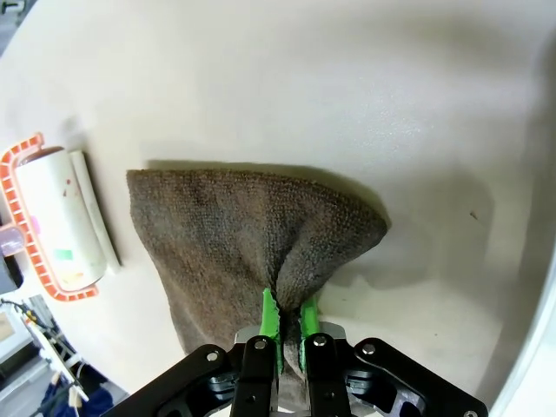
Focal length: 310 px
Taking the surface at <463, 277> as the reference, the surface at <43, 340> is farther away by 1524 millimetres.
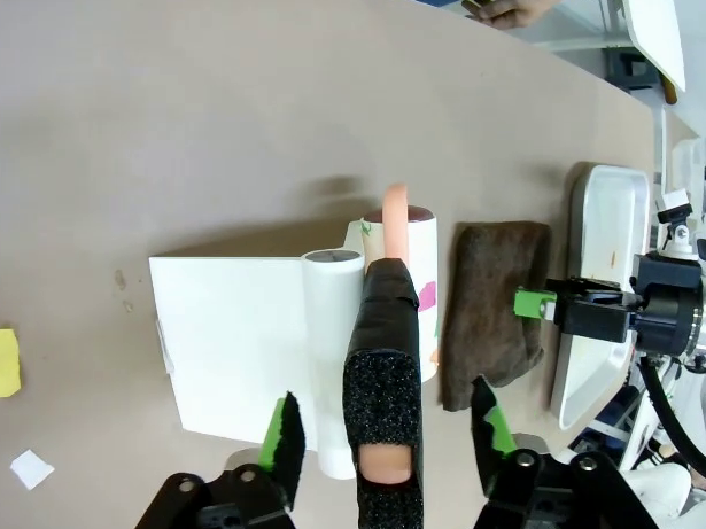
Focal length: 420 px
Taking the handle at <385, 360> as the reference, the table at <214, 108> is farther away by 101 millimetres.
